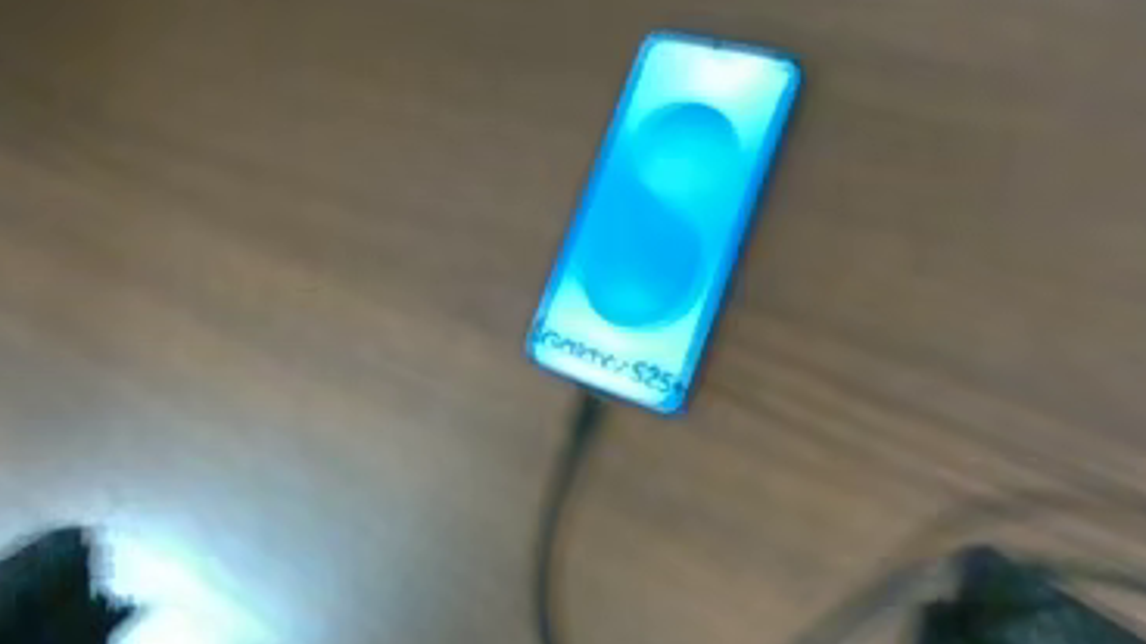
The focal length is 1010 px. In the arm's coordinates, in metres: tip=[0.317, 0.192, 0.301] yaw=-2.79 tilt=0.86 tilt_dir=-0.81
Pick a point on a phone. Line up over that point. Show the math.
Phone: pixel (624, 315)
Where the gripper would land: (893, 585)
Gap right in the image ≈ -0.096 m
Gap up in the image ≈ 0.107 m
Image right, in the arm's axes = (cos(yaw), sin(yaw)) = (cos(-2.79), sin(-2.79)) = (-0.939, -0.344)
Image up, in the arm's axes = (-sin(yaw), cos(yaw)) = (0.344, -0.939)
Move = gap right * image right + gap up * image up = -0.096 * (-0.939, -0.344) + 0.107 * (0.344, -0.939) = (0.127, -0.067) m
New position = tip + move = (0.317, 0.192) + (0.127, -0.067) = (0.444, 0.125) m
Length of the move = sqrt(0.127^2 + (-0.067)^2) = 0.144 m
Lined up before moving (within 0.02 m)? 0.144 >= 0.02, so no
